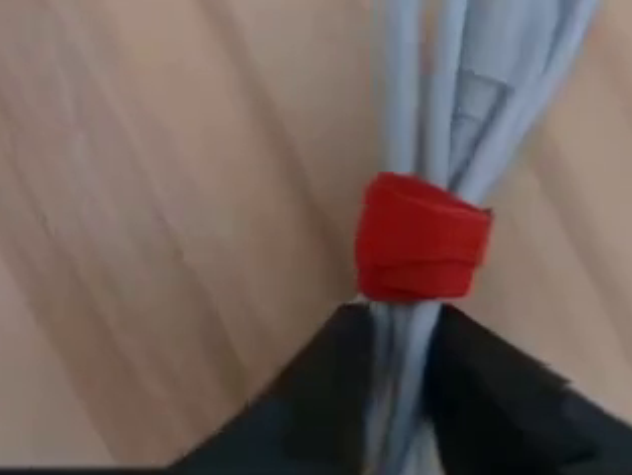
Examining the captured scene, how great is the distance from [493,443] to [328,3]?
0.252 ft

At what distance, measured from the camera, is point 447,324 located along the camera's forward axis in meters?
0.094

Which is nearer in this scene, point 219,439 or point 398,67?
point 219,439

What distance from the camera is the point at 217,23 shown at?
112 millimetres

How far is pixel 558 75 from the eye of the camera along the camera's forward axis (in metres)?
0.103

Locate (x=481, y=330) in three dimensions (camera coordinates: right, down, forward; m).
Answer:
(0.024, 0.013, 0.093)

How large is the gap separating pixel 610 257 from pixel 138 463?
9.1cm

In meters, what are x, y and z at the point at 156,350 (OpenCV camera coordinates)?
(-0.027, 0.020, 0.115)

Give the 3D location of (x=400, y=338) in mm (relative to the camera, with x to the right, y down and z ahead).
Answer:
(12, 14, 94)

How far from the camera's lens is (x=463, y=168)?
9.9 cm

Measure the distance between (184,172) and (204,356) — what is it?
0.105 feet

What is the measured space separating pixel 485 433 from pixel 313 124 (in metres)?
0.060

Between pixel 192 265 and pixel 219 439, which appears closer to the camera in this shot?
pixel 219 439

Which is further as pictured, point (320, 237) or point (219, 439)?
point (320, 237)

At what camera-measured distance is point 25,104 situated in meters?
0.112

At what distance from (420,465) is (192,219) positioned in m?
0.055

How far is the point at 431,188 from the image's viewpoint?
0.093 meters

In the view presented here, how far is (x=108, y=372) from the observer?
116 mm

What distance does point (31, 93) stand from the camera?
112 mm

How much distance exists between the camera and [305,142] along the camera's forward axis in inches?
4.46

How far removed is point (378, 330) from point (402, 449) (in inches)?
0.68
